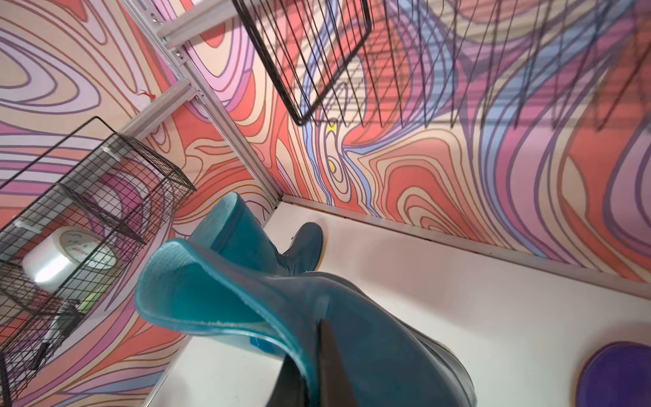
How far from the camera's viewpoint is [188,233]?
0.59m

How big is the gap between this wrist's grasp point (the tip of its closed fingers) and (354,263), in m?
0.43

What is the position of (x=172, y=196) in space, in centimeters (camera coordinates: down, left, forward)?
(-1.5, 33.0, 53.1)

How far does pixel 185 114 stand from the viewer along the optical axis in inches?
21.03

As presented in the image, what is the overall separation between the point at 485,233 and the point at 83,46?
2.565ft

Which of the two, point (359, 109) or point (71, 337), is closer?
point (359, 109)

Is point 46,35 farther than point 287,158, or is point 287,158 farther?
point 287,158

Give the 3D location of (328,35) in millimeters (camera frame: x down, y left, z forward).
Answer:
(-221, -21, 321)

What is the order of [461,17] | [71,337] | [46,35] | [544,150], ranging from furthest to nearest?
[71,337] → [46,35] → [544,150] → [461,17]

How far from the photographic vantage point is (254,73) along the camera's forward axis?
1.453 ft

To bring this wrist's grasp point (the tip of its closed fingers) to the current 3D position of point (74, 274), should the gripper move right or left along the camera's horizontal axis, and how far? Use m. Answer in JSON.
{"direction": "left", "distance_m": 0.320}

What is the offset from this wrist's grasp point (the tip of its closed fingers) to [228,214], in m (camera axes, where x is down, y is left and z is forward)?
(-0.036, 0.121, 0.226)

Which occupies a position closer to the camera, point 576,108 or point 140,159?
point 576,108

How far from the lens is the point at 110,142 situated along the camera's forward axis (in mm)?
417

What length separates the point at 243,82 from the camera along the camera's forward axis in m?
0.48

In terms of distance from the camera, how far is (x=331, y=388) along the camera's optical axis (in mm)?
61

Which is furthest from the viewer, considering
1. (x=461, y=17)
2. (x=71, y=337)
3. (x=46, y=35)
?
(x=71, y=337)

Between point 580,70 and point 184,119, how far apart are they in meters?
0.65

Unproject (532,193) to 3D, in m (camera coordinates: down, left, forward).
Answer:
(-0.014, -0.318, 0.330)

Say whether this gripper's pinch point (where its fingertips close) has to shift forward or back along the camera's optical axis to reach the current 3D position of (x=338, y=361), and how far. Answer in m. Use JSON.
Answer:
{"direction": "back", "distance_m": 0.025}

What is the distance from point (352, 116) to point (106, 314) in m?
0.63

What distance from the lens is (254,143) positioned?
635 mm

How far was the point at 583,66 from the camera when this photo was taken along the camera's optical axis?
0.713ft

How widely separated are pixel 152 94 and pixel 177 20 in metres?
0.16

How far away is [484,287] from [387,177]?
0.24 m

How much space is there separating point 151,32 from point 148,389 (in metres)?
0.76

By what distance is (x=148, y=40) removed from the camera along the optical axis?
18.06 inches
